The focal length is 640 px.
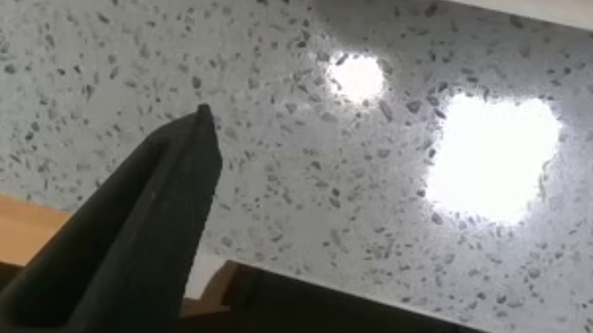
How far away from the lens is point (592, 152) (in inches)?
6.79

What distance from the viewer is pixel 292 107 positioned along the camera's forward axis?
19.2cm

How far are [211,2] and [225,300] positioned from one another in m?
0.198

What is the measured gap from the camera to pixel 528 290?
195mm

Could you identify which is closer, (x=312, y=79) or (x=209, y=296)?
(x=312, y=79)

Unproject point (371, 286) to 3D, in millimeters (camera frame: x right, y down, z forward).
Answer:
(25, 40, 210)

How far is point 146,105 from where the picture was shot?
0.205 meters

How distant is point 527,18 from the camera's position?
163 mm

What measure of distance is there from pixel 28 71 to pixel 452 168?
13.3 centimetres

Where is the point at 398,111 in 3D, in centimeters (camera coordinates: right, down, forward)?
(3.0, -1.6, 18.4)

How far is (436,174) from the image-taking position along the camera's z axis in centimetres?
18.8

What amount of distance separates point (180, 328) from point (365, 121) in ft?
0.564

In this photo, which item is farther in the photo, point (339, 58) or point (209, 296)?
point (209, 296)

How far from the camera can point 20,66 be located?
0.212m

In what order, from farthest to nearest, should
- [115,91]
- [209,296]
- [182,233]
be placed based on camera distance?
[209,296]
[115,91]
[182,233]

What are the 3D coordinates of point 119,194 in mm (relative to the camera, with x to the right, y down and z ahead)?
(-26, 4, 102)

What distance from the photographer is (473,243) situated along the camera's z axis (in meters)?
0.194

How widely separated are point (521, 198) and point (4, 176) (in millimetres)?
169

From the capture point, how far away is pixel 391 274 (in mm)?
207

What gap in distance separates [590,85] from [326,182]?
83 mm

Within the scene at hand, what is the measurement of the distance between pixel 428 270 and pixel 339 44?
78 mm

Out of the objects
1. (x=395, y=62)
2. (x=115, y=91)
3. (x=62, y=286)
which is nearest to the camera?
(x=62, y=286)

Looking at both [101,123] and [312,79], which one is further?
[101,123]
